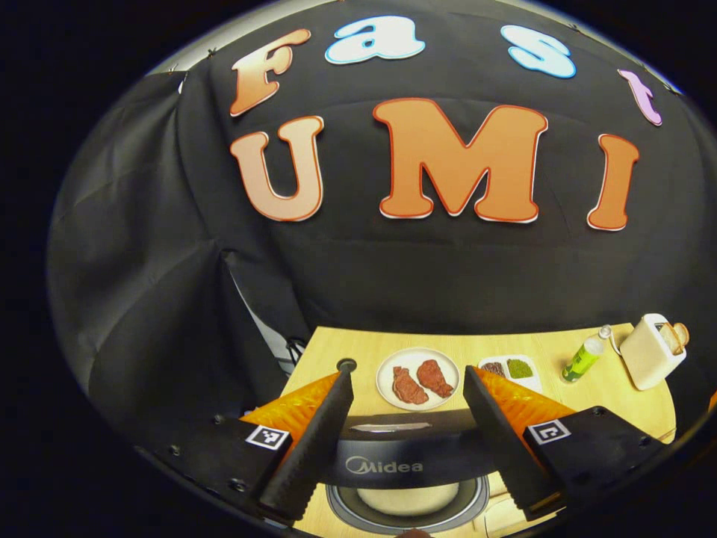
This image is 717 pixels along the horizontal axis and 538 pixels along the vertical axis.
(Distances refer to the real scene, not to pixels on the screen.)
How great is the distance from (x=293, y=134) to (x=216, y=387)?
101.8 cm

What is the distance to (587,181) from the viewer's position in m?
0.310

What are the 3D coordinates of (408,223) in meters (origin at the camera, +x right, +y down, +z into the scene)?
(0.113, -0.121, 0.533)

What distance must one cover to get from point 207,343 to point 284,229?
56.7 cm

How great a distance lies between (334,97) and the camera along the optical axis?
41.3 centimetres

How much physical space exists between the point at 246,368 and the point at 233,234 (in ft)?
2.292

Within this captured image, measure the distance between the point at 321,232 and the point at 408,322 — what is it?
39.9cm

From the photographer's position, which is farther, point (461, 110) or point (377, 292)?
point (377, 292)

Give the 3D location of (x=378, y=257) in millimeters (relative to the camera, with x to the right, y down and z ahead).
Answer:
(51, -34, 620)

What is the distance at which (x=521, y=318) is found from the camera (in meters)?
0.554

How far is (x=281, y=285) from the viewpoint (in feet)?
3.140

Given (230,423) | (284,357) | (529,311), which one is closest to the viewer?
(230,423)

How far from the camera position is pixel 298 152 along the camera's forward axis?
52.8cm

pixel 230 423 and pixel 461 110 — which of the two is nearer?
pixel 230 423

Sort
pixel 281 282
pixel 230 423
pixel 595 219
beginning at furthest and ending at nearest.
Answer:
pixel 281 282, pixel 595 219, pixel 230 423

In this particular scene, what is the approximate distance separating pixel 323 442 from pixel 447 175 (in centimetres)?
50.2

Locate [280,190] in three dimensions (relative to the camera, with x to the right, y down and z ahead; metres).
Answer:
(-0.228, -0.248, 0.623)

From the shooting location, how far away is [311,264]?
0.730 m

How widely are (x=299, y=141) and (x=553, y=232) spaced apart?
659 millimetres

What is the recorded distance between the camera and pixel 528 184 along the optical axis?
0.370 metres

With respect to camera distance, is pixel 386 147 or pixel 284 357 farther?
pixel 284 357

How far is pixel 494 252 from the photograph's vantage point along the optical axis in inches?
19.06

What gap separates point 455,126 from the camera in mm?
363
